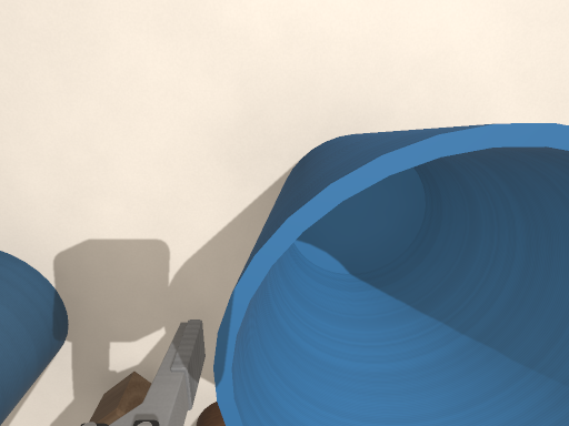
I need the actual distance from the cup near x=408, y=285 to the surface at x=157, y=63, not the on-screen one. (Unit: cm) About 11.7 centimetres, straight-line.
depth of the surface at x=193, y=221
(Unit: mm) Depth: 131 millimetres.
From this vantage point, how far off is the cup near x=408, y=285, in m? About 0.123 metres from the camera.
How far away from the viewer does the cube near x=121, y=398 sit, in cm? The cube near x=121, y=398 sits about 14.2 centimetres away.
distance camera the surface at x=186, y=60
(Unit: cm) Approximately 11.0 centimetres.
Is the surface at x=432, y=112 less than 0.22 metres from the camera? yes
